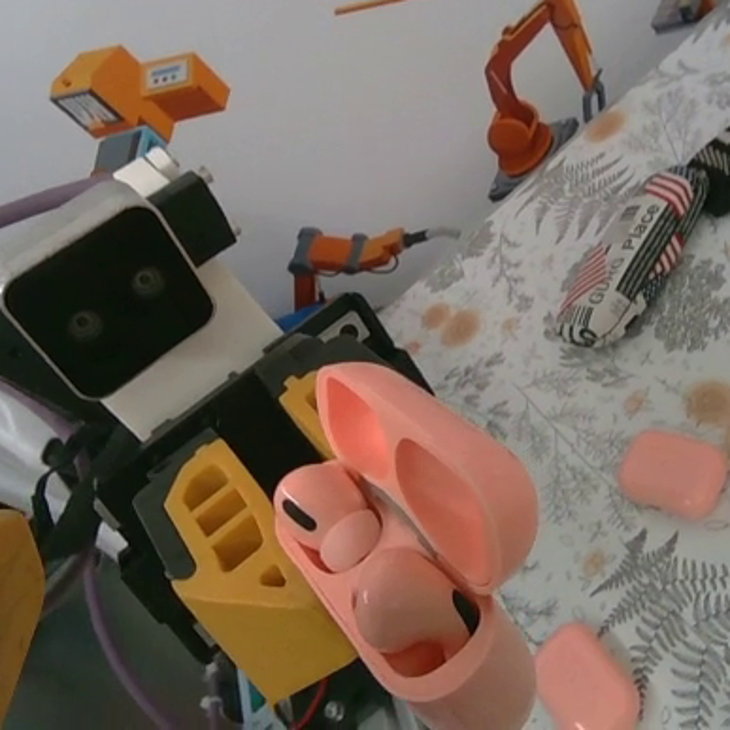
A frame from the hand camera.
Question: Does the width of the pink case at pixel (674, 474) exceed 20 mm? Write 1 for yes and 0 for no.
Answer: 1

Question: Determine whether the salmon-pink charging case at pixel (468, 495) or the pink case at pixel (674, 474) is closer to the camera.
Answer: the salmon-pink charging case

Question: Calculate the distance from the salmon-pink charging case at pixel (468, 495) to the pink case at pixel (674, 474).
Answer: approximately 348 mm

